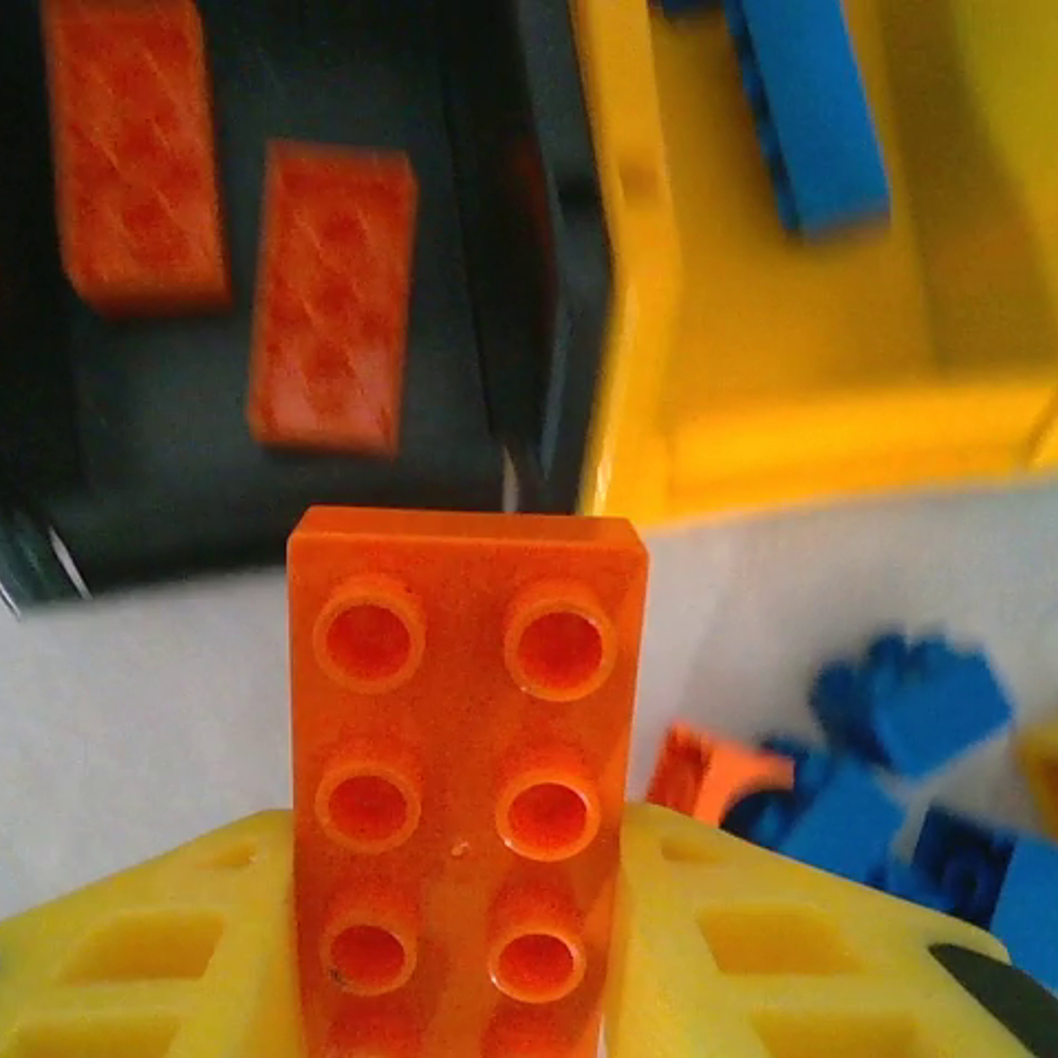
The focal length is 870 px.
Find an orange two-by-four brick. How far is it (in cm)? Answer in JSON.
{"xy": [463, 644], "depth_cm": 7.6}
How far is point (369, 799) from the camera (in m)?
0.080
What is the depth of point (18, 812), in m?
0.204
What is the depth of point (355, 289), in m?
0.195
